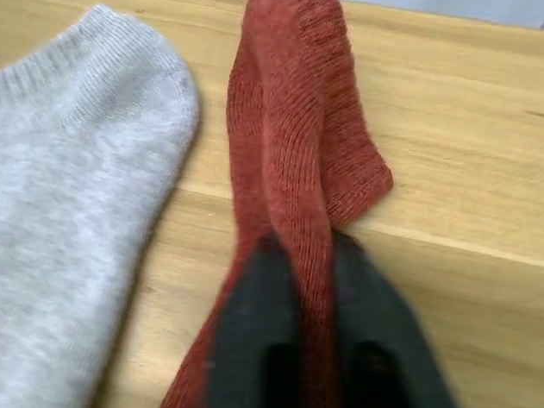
Question: Tell me the distance between the camera and the spot at pixel <472, 133>. Answer in a sentence.
Answer: The camera is 0.130 m from the spot at pixel <472, 133>.

Question: Looking at this photo, what's the depth of the spot at pixel <499, 116>? Answer in a sentence.
Answer: That's 0.133 m.

Question: Let me check the distance from the spot at pixel <66, 81> to the spot at pixel <499, 116>. Tell me briefly.
Answer: About 0.177 m apart.

Question: How far does the spot at pixel <191, 28> lie from the point of view of this shot? Tell me briefly.
Answer: About 0.155 m from the camera.

